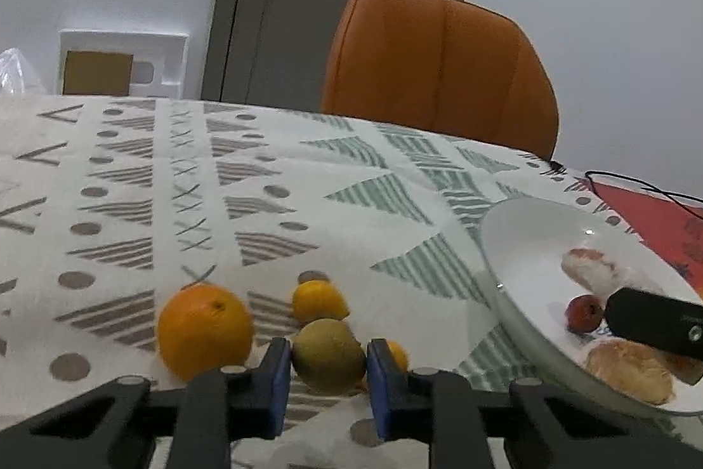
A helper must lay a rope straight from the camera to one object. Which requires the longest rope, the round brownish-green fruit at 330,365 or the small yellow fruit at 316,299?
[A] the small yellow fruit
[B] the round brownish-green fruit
[A] the small yellow fruit
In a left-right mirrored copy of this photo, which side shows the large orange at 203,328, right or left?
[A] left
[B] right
[B] right
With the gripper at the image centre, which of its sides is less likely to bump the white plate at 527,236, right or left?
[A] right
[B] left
[B] left
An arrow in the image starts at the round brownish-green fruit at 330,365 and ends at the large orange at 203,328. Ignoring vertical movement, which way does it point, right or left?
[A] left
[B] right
[A] left
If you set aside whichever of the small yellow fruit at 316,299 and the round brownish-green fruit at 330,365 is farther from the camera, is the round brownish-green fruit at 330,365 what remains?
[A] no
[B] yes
[B] yes
